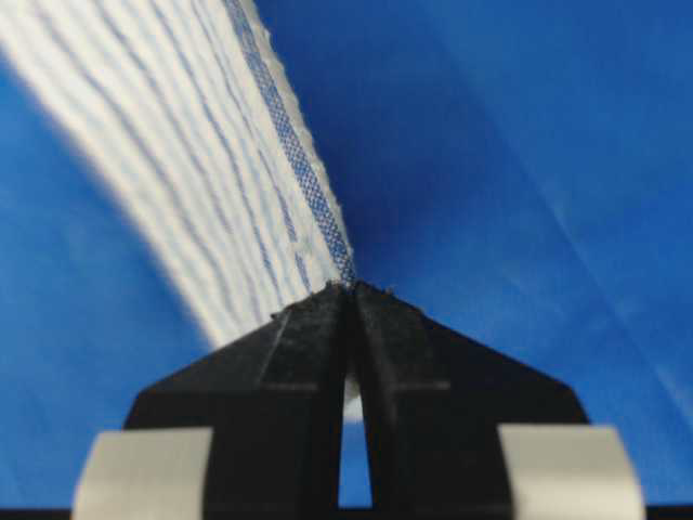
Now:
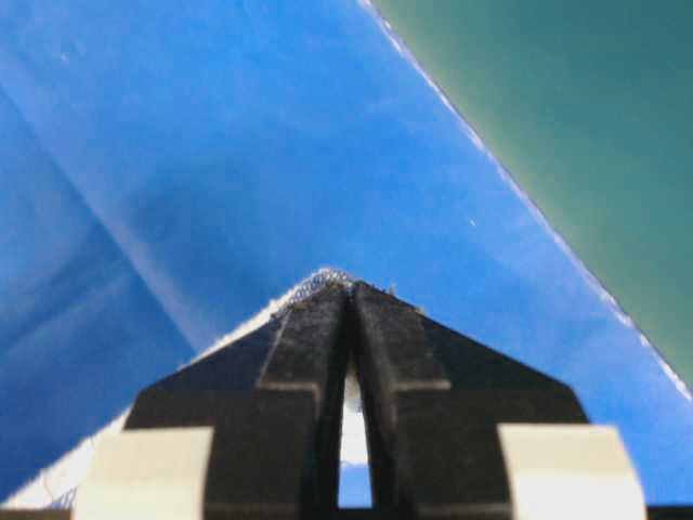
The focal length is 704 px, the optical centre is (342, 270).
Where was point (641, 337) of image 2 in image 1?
out of view
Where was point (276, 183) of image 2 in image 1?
out of view
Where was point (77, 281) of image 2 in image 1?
out of view
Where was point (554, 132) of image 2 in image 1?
out of view
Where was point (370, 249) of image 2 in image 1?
out of view
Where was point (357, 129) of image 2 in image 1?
out of view
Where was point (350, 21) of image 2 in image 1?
out of view
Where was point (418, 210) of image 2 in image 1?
out of view
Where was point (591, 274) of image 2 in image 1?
out of view
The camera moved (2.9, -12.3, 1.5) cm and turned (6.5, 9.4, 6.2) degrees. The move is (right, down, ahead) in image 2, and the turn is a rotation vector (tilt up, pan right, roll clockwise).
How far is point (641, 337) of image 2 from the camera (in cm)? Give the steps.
Match in image 1: out of view, so can't triangulate
Depth ~ 34.7 cm
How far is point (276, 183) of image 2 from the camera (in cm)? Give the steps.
Match in image 1: out of view, so can't triangulate
Depth ~ 33.9 cm
